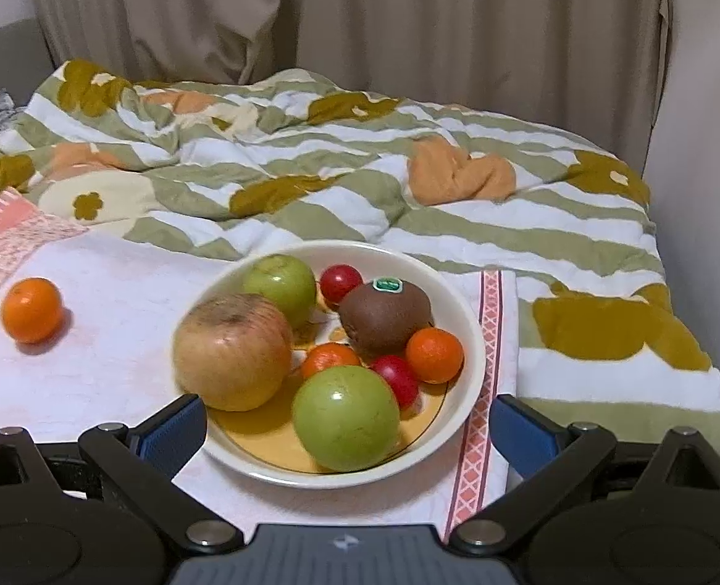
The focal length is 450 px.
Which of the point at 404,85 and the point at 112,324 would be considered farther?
the point at 404,85

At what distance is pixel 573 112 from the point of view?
1.237m

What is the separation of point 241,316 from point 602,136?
137.2 centimetres

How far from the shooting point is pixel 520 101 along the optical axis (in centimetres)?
125.4

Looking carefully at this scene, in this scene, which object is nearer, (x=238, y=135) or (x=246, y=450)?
(x=246, y=450)

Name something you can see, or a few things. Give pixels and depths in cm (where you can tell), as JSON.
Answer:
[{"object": "white bowl", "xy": [462, 306], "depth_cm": 30.6}, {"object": "smaller green apple", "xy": [280, 282], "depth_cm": 29.6}, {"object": "striped quilt", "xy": [338, 170]}, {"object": "large green apple", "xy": [346, 418], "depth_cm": 22.0}, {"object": "russet apple", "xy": [233, 350], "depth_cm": 23.8}, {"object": "brown kiwi", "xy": [386, 312], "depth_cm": 29.0}]

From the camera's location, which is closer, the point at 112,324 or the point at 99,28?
the point at 112,324

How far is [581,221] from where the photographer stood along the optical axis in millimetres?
751

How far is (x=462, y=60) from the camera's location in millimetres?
1209

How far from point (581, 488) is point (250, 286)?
0.260 m

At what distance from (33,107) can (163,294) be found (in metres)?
1.115

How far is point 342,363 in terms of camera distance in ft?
0.866

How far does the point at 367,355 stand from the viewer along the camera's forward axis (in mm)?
300

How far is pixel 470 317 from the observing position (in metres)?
0.298

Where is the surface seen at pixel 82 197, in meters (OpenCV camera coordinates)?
(-0.549, -0.189, 0.783)

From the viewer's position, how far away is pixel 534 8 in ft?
3.412

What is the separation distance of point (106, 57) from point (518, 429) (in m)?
1.810

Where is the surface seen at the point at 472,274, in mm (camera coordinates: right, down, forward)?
(98, -15, 396)
